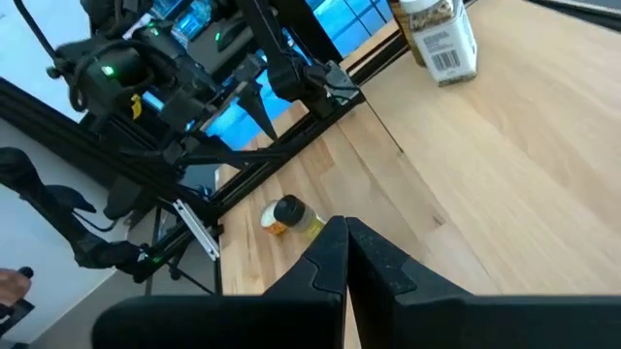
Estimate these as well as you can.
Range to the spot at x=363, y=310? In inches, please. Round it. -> roughly 3 inches
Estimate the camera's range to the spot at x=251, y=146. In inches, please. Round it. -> roughly 33 inches
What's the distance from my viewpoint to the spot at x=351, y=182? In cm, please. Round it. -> roughly 55 centimeters
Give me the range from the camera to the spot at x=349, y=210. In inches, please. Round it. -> roughly 21 inches
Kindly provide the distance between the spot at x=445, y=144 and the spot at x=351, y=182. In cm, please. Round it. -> roughly 26 centimeters
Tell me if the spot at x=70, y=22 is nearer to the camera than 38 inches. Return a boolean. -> false
